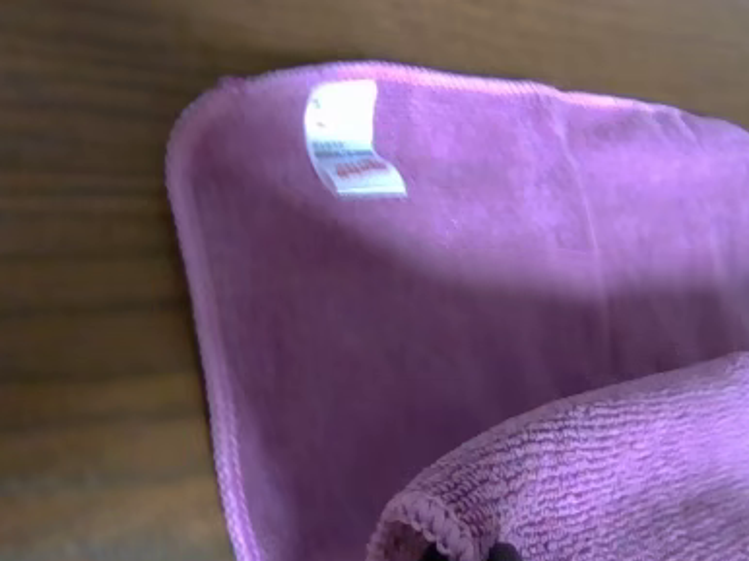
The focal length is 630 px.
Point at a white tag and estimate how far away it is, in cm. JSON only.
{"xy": [356, 173], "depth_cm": 17.5}
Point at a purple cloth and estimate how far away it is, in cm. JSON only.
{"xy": [730, 497], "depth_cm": 16.7}
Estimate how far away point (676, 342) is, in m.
0.251
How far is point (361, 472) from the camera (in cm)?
16.9
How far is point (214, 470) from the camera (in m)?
0.150
